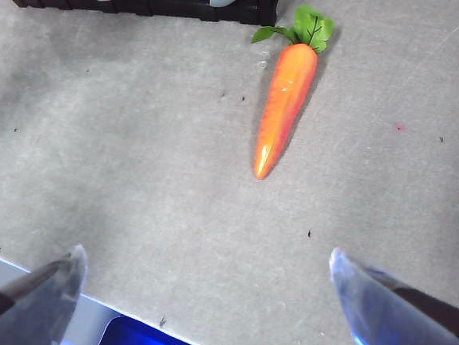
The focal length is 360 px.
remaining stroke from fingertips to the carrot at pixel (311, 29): 28.7 centimeters
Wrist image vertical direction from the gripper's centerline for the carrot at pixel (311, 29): up
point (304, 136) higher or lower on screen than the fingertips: higher
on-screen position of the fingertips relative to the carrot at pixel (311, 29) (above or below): below
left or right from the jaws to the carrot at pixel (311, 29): right
